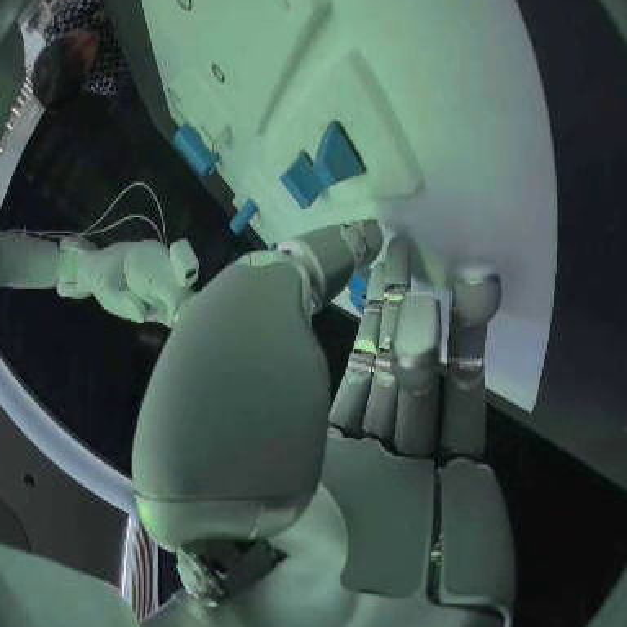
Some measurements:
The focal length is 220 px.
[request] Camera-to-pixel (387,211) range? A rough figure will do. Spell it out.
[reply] one hundred six millimetres
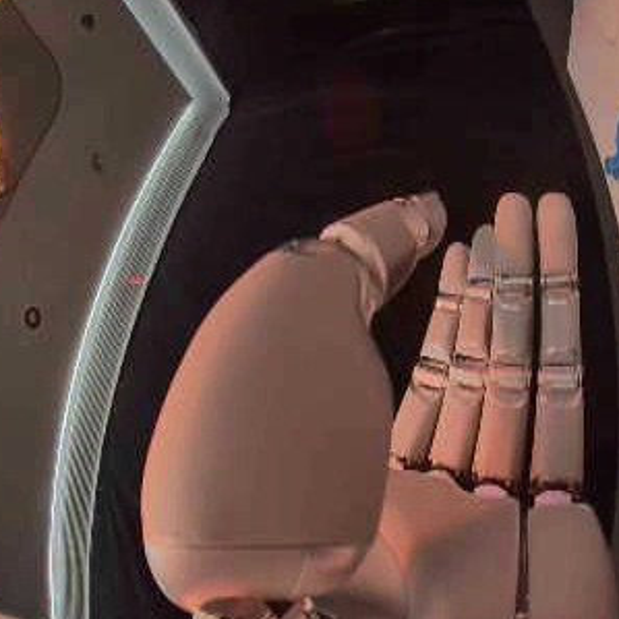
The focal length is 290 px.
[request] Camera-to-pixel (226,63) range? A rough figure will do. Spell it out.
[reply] one thousand seven hundred sixty-seven millimetres
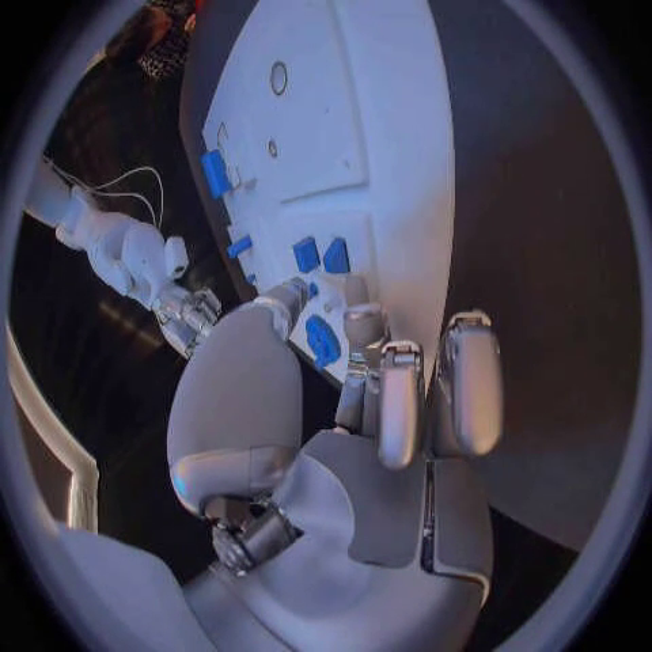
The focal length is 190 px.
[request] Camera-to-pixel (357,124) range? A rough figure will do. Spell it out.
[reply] seventy-nine millimetres
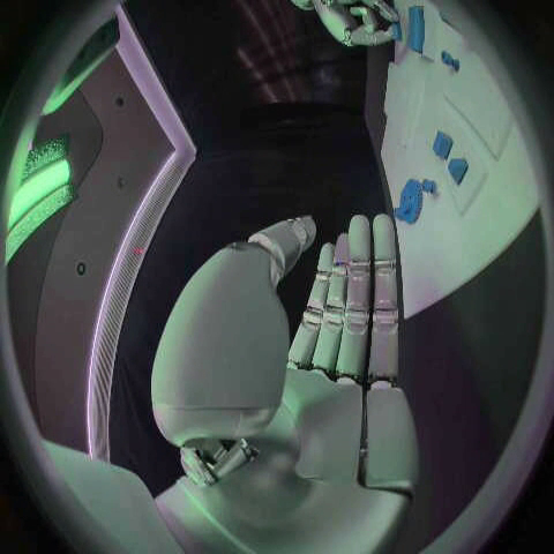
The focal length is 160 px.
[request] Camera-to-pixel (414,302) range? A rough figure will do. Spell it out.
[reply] one hundred eighty-nine millimetres
